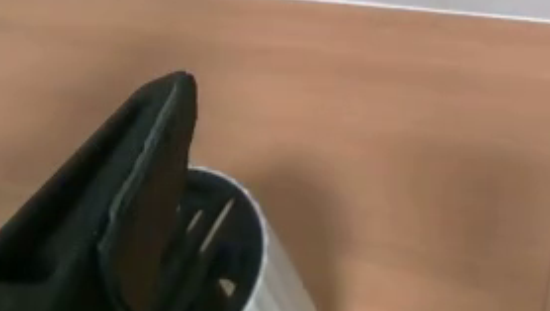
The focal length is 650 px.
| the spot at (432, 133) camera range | 657 millimetres |
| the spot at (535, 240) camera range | 549 millimetres |
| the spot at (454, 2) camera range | 778 millimetres |
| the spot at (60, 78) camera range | 878 millimetres |
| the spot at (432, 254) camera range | 570 millimetres |
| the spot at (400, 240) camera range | 587 millimetres |
